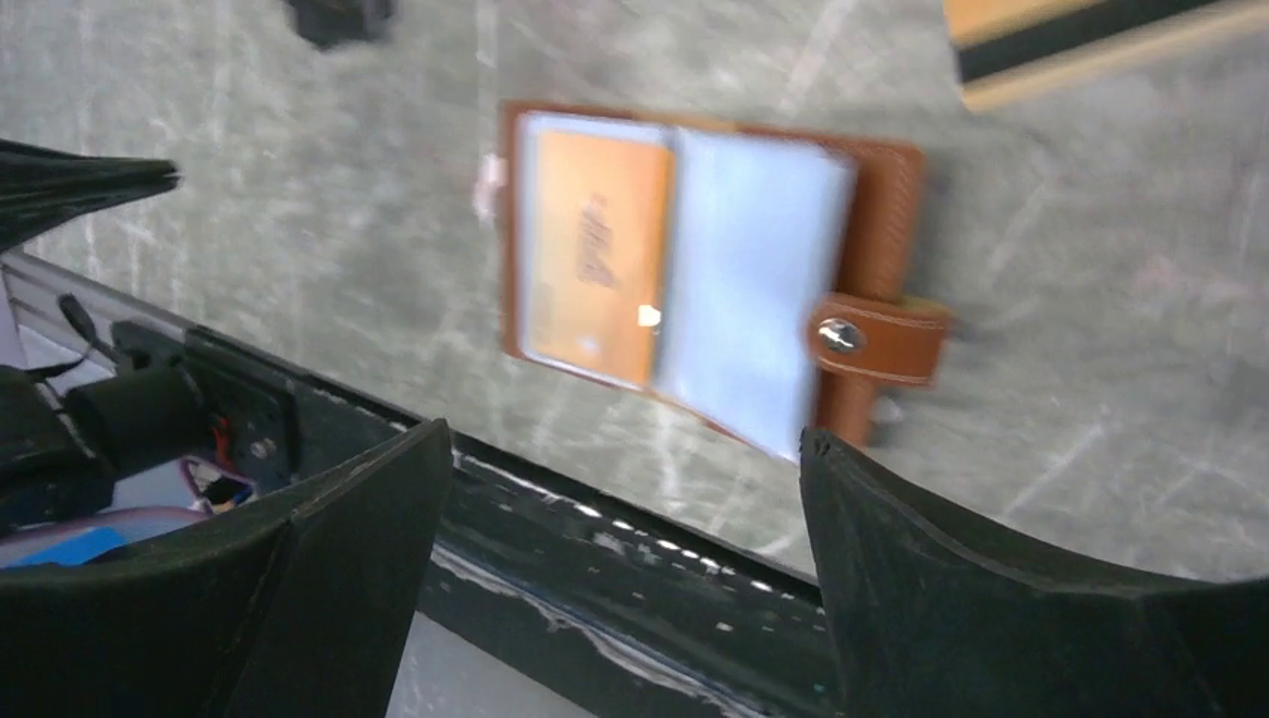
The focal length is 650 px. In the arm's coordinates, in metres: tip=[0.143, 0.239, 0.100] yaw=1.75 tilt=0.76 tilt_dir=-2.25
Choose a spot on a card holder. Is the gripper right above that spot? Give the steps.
Card holder: at (704, 286)
Where the gripper would land: (745, 356)
Gap right in the image ≈ -0.019 m
Gap up in the image ≈ 0.020 m
Image right, in the arm's axes = (cos(yaw), sin(yaw)) = (cos(1.75), sin(1.75)) = (-0.178, 0.984)
Image up, in the arm's axes = (-sin(yaw), cos(yaw)) = (-0.984, -0.178)
Move = gap right · image right + gap up · image up = -0.019 · (-0.178, 0.984) + 0.020 · (-0.984, -0.178) = (-0.016, -0.022) m
Target = tip + move = (0.143, 0.239) + (-0.016, -0.022) = (0.127, 0.217) m
Distance to move = √((-0.016)² + (-0.022)²) = 0.027 m
Lined up (within 0.02 m)? 0.027 ≥ 0.02, so no
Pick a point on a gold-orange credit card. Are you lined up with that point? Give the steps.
Gold-orange credit card: at (596, 255)
Where the gripper would land: (745, 356)
Gap right in the image ≈ -0.065 m
Gap up in the image ≈ 0.025 m
Image right, in the arm's axes = (cos(yaw), sin(yaw)) = (cos(1.75), sin(1.75)) = (-0.178, 0.984)
Image up, in the arm's axes = (-sin(yaw), cos(yaw)) = (-0.984, -0.178)
Move = gap right · image right + gap up · image up = -0.065 · (-0.178, 0.984) + 0.025 · (-0.984, -0.178) = (-0.013, -0.068) m
Target = tip + move = (0.143, 0.239) + (-0.013, -0.068) = (0.130, 0.171) m
Distance to move = √((-0.013)² + (-0.068)²) = 0.069 m
Lined up (within 0.02 m)? 0.069 ≥ 0.02, so no
